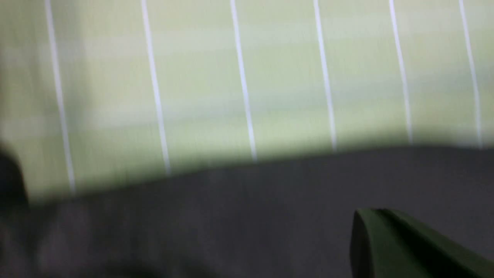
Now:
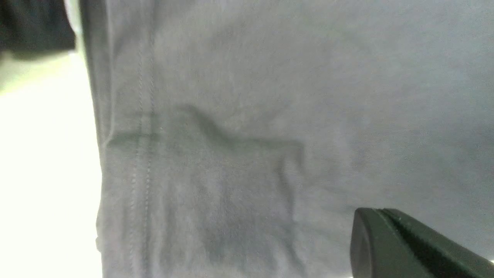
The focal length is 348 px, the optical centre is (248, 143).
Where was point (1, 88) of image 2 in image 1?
out of view
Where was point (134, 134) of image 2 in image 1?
out of view
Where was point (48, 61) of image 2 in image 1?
out of view
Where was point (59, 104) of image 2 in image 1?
out of view
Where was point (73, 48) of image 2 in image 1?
out of view
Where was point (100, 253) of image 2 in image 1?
out of view
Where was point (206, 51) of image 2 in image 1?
out of view
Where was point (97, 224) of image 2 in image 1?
out of view
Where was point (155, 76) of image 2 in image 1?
out of view
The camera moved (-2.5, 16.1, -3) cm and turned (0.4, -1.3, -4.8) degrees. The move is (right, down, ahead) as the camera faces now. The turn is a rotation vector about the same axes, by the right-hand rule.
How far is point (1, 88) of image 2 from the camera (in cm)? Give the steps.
Same point in image 1: out of view, so can't triangulate
Depth ≈ 19.5 cm
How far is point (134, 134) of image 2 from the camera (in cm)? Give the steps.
Same point in image 1: out of view, so can't triangulate
Depth ≈ 20.5 cm
